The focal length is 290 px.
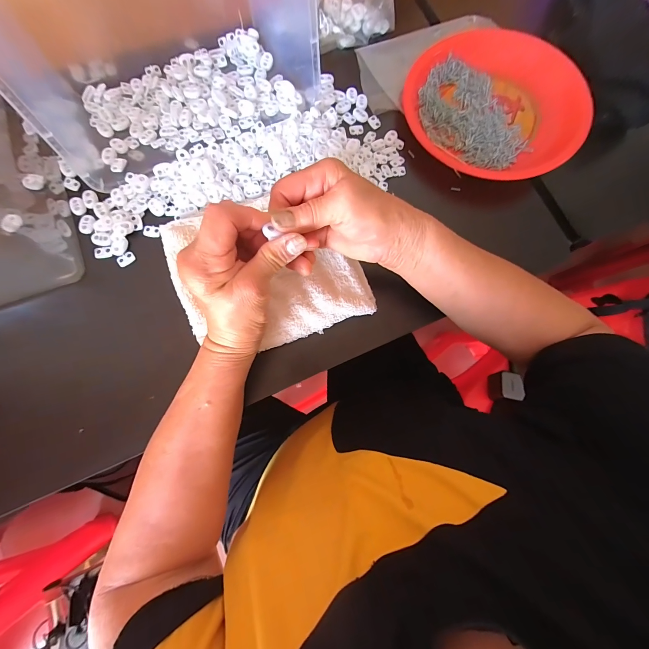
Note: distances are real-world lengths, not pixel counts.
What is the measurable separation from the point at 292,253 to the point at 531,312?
0.226 meters

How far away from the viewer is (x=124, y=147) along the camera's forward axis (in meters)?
0.348

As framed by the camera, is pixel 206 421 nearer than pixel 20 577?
Yes

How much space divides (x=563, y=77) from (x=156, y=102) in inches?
20.57

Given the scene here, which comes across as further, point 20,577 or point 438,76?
point 20,577

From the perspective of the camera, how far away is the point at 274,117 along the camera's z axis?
37.2 centimetres

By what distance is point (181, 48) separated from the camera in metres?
0.392

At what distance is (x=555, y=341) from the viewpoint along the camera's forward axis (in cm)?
27.4

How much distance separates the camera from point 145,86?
14.67 inches

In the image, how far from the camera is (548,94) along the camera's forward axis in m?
0.379

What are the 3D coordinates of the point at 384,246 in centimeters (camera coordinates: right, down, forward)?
(5.4, -7.0, 26.1)

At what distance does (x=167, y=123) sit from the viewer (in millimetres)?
358

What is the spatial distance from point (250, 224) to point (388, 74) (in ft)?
1.153

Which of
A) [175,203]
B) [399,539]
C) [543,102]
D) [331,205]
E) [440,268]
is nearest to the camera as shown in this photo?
[399,539]

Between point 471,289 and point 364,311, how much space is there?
0.348 feet

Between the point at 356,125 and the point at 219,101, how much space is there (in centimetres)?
17.7

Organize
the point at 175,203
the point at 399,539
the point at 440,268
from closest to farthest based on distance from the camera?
the point at 399,539 < the point at 440,268 < the point at 175,203

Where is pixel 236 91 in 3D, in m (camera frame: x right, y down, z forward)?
(-0.113, -0.298, 0.370)

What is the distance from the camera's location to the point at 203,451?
0.244m

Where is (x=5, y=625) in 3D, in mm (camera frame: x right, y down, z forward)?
(-720, 680, 653)

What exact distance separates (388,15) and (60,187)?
0.489m

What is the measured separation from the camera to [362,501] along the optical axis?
218 millimetres

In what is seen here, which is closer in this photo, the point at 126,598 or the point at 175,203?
the point at 126,598
